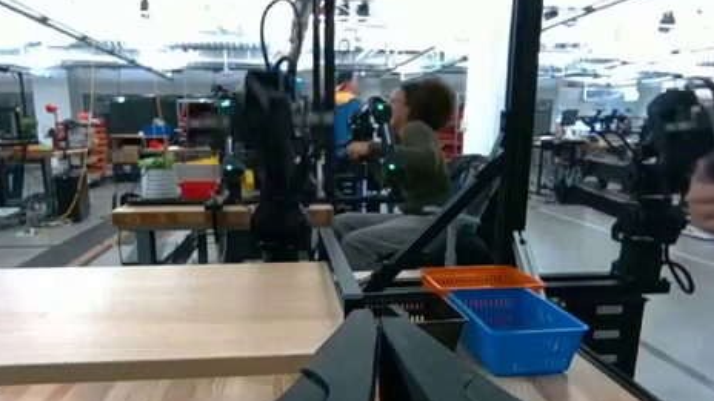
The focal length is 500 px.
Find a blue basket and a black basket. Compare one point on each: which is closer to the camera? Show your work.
Blue basket: pixel (520, 335), depth ~ 52.8 cm
Black basket: pixel (417, 304), depth ~ 67.9 cm
Comparison: 52.8 < 67.9
Closer to the camera: blue basket
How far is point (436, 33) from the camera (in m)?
4.279
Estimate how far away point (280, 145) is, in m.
0.655
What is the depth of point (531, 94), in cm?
72.7
